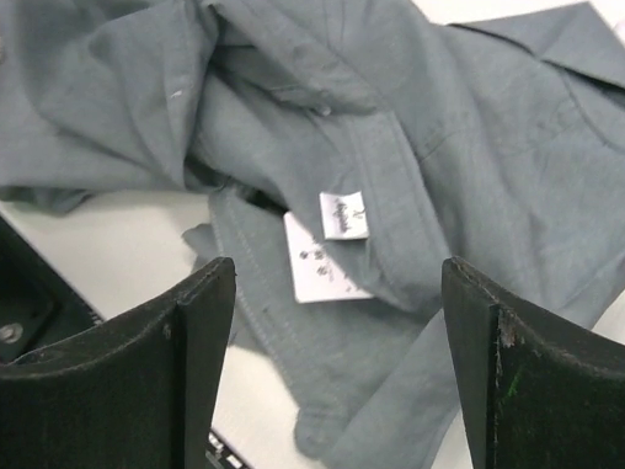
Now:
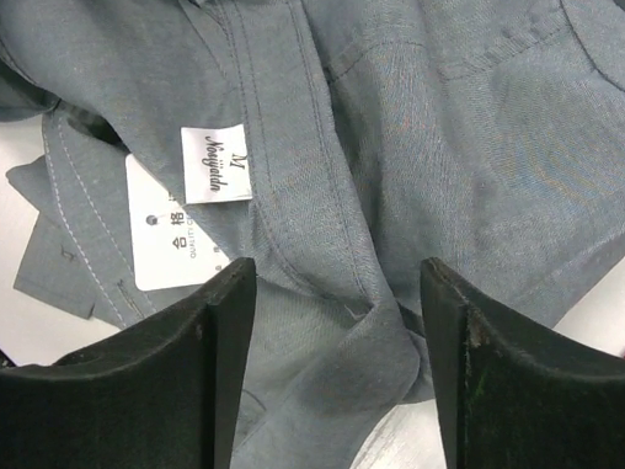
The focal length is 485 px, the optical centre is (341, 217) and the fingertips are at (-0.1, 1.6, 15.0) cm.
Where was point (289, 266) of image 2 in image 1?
[394, 283]
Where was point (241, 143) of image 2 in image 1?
[359, 203]
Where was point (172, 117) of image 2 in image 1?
[313, 185]
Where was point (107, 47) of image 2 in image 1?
[273, 141]
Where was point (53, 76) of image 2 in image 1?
[239, 161]
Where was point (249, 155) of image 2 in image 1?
[365, 210]
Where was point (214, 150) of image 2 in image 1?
[341, 208]
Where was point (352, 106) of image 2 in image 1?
[436, 176]
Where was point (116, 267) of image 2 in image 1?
[263, 298]
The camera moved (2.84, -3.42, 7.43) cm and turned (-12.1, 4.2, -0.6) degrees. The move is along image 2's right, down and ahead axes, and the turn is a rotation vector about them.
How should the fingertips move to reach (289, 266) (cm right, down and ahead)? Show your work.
In image 1: (394, 283)
Lens distortion: small
Without the rotation = (394, 283) rotated by (12.1, -4.2, 0.6) degrees = (358, 180)
Disparity in y = 180 - 266 = -86 px
Pixels from centre = 180 - 217 = -37 px
Depth = (focal length × move down - pixels from centre × move ahead) / disparity = (485 × (-3.42) - (-37) × 7.43) / (-86) = (-1658.7 - (-274.91)) / (-86) = -1383.79 / (-86) = 16.1 cm
Right of the camera = (x - centre x) × depth / focal length = (289 - 341) × 16.1 / 485 = -1.7 cm
Down from the camera = (y - centre y) × depth / focal length = (266 - 217) × 16.1 / 485 = 1.6 cm
Offset = (right, down, depth) - fingertips = (-1.7, 1.6, 16.1) - (-0.1, 1.6, 15.0) = (-1.6, 0.0, 1.1) cm
Between the fingers? maybe
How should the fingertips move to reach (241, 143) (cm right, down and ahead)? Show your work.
In image 1: (359, 203)
Lens distortion: small
Without the rotation = (359, 203) rotated by (12.1, -4.2, 0.6) degrees = (324, 98)
Disparity in x = 324 - 241 = 83 px
Pixels from centre = 324 - 341 = -17 px
Depth = (focal length × move right - pixels from centre × move ahead) / disparity = (485 × 2.84 - (-17) × 7.43) / 83 = (1377.4 - (-126.31)) / 83 = 1503.71 / 83 = 18.1 cm
Right of the camera = (x - centre x) × depth / focal length = (241 - 341) × 18.1 / 485 = -3.7 cm
Down from the camera = (y - centre y) × depth / focal length = (143 - 217) × 18.1 / 485 = -2.8 cm
Offset = (right, down, depth) - fingertips = (-3.7, -2.8, 18.1) - (-0.1, 1.6, 15.0) = (-3.6, -4.4, 3.1) cm
Between the fingers? no
